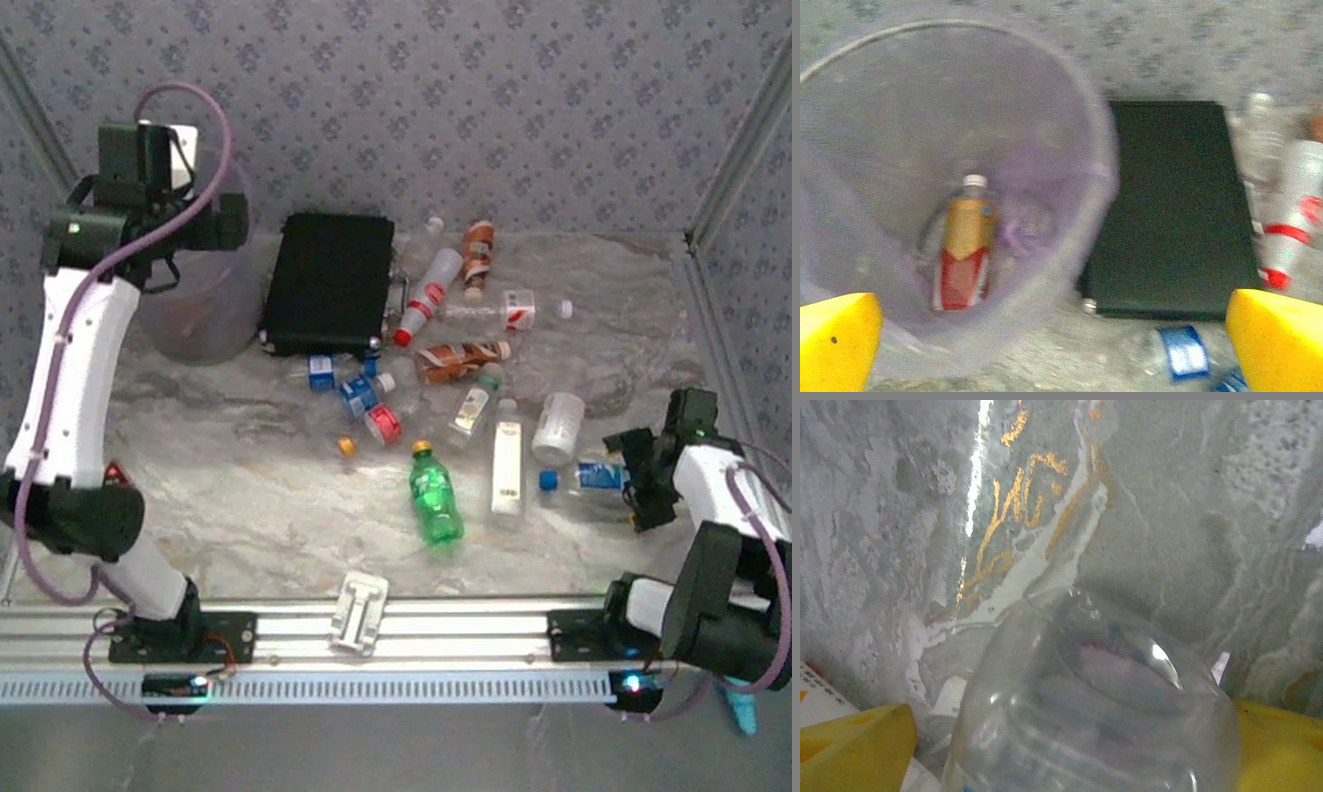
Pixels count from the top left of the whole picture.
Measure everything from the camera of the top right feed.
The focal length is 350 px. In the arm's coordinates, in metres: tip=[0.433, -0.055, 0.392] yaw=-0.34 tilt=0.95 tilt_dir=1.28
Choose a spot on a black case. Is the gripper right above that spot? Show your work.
Black case: at (1175, 208)
Spot straight below the gripper: (1073, 357)
Offset right in the image ≈ 0.132 m
Offset up in the image ≈ 0.163 m
Image right, in the arm's axes = (cos(yaw), sin(yaw)) = (cos(-0.34), sin(-0.34)) = (0.943, -0.333)
Image up, in the arm's axes = (-sin(yaw), cos(yaw)) = (0.333, 0.943)
Move = offset right × image right + offset up × image up = 0.132 × (0.943, -0.333) + 0.163 × (0.333, 0.943) = (0.179, 0.110) m
Target = tip + move = (0.433, -0.055) + (0.179, 0.110) = (0.612, 0.055) m
Length of the move = √(0.179² + 0.110²) = 0.210 m
Lined up (within 0.02 m)? 0.210 ≥ 0.02, so no
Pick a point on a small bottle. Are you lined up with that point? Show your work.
Small bottle: at (1186, 357)
Spot straight below the gripper: (1073, 357)
Offset right in the image ≈ 0.119 m
Offset up in the image ≈ -0.001 m
Image right, in the arm's axes = (cos(yaw), sin(yaw)) = (cos(-0.34), sin(-0.34)) = (0.943, -0.333)
Image up, in the arm's axes = (-sin(yaw), cos(yaw)) = (0.333, 0.943)
Move = offset right × image right + offset up × image up = 0.119 × (0.943, -0.333) + (-0.001) × (0.333, 0.943) = (0.112, -0.041) m
Target = tip + move = (0.433, -0.055) + (0.112, -0.041) = (0.545, -0.096) m
Length of the move = √(0.112² + (-0.041)²) = 0.119 m
Lined up (within 0.02 m)? 0.119 ≥ 0.02, so no
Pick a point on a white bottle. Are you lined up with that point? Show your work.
White bottle: at (1290, 225)
Spot straight below the gripper: (1073, 357)
Offset right in the image ≈ 0.275 m
Offset up in the image ≈ 0.145 m
Image right, in the arm's axes = (cos(yaw), sin(yaw)) = (cos(-0.34), sin(-0.34)) = (0.943, -0.333)
Image up, in the arm's axes = (-sin(yaw), cos(yaw)) = (0.333, 0.943)
Move = offset right × image right + offset up × image up = 0.275 × (0.943, -0.333) + 0.145 × (0.333, 0.943) = (0.308, 0.045) m
Target = tip + move = (0.433, -0.055) + (0.308, 0.045) = (0.741, -0.010) m
Length of the move = √(0.308² + 0.045²) = 0.311 m
Lined up (within 0.02 m)? 0.311 ≥ 0.02, so no
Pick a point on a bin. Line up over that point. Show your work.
Bin: at (1052, 85)
Spot straight below the gripper: (1073, 357)
Offset right in the image ≈ -0.007 m
Offset up in the image ≈ 0.184 m
Image right, in the arm's axes = (cos(yaw), sin(yaw)) = (cos(-0.34), sin(-0.34)) = (0.943, -0.333)
Image up, in the arm's axes = (-sin(yaw), cos(yaw)) = (0.333, 0.943)
Move = offset right × image right + offset up × image up = -0.007 × (0.943, -0.333) + 0.184 × (0.333, 0.943) = (0.055, 0.176) m
Target = tip + move = (0.433, -0.055) + (0.055, 0.176) = (0.488, 0.121) m
Length of the move = √(0.055² + 0.176²) = 0.184 m
Lined up before moving (within 0.02 m)? 0.184 ≥ 0.02, so no
